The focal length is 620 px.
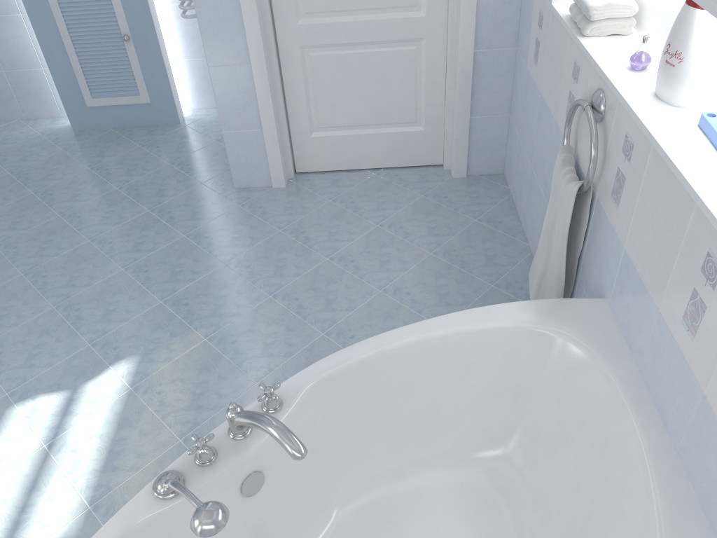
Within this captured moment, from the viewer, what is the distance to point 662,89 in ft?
5.29

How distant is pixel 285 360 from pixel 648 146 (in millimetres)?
1449

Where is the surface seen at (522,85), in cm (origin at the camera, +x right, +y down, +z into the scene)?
(73, -82, 277)

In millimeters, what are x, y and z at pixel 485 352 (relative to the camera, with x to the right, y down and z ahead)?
(379, 249, 1850)

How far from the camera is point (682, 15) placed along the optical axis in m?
1.51

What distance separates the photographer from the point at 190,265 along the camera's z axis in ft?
9.33

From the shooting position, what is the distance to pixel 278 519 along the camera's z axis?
5.54 ft

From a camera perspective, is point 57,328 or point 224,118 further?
point 224,118

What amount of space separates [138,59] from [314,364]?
2731 mm

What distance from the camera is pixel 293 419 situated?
5.40ft

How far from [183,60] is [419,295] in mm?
2357

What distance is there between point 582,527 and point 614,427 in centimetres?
27

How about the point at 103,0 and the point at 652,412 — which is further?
the point at 103,0

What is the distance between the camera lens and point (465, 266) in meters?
2.72

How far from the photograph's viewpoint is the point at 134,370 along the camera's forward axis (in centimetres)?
237

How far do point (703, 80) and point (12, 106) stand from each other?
4.06 m

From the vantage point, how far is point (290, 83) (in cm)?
307

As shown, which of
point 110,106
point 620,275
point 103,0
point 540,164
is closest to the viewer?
point 620,275

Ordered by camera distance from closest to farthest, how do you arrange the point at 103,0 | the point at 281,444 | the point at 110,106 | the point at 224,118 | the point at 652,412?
the point at 281,444 < the point at 652,412 < the point at 224,118 < the point at 103,0 < the point at 110,106

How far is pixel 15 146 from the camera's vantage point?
12.6 feet

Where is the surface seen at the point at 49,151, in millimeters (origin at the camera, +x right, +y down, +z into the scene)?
(-1879, -713, 3775)

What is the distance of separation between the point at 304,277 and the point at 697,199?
1.72 m

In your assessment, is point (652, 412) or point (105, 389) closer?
point (652, 412)
